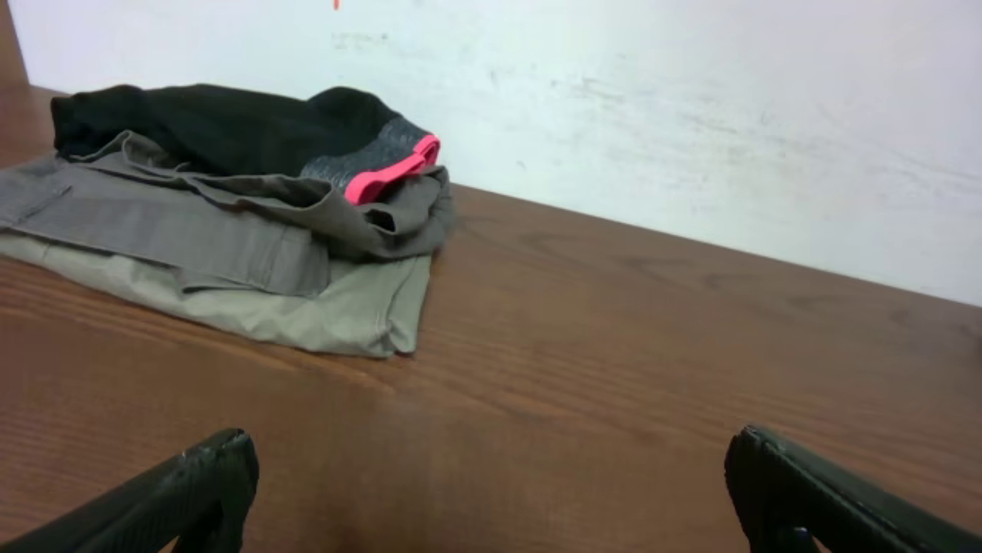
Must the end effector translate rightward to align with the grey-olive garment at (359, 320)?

no

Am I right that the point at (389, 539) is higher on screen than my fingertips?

No.

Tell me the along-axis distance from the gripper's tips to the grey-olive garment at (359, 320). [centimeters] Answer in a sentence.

For the fingertips to be even with the grey-olive garment at (359, 320), the arm must advance 20.0 centimeters.

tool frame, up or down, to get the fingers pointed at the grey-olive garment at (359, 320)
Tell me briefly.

It's down in the gripper's frame.

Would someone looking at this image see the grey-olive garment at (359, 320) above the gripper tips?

Yes.

